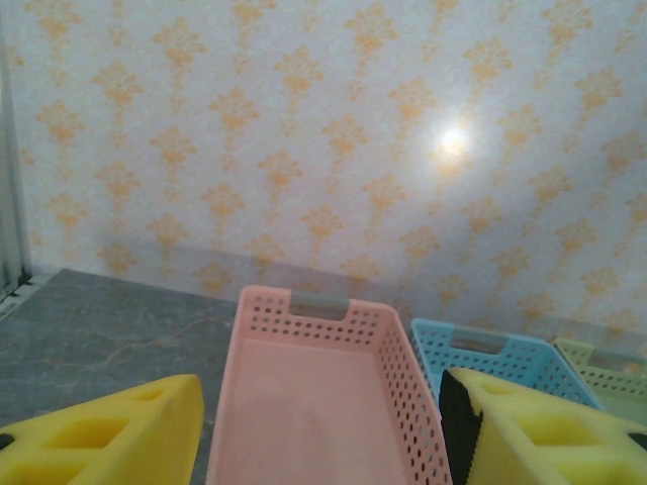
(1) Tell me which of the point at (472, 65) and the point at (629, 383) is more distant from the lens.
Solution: The point at (629, 383).
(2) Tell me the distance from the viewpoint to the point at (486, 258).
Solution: 22.9 inches.
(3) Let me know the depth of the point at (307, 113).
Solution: 19.6 inches.
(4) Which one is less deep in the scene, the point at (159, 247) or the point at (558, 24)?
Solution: The point at (558, 24).
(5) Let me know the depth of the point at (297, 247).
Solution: 22.8 inches.
